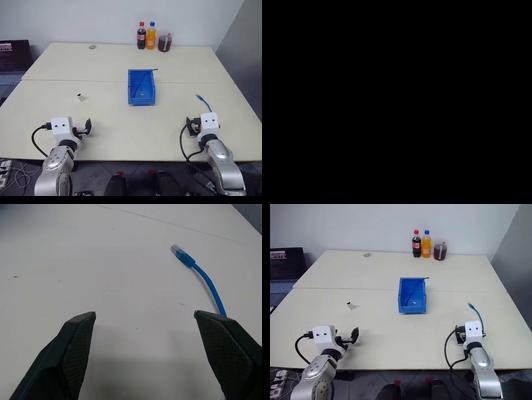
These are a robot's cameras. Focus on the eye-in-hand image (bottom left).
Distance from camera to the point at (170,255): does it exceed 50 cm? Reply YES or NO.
NO
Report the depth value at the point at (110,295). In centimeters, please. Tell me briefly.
Seen from the camera, the point at (110,295) lies at a depth of 14.8 cm.
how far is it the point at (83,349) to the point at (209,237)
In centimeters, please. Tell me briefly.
The 3D distance between the point at (83,349) and the point at (209,237) comes to 29.1 cm.
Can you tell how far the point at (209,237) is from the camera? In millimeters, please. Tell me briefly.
The point at (209,237) sits 279 mm from the camera.
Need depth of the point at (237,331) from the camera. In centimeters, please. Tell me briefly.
From where the picture was taken, the point at (237,331) is about 6.9 cm away.
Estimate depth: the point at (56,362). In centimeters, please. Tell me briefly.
Looking through the camera, the point at (56,362) is about 5.7 cm away.
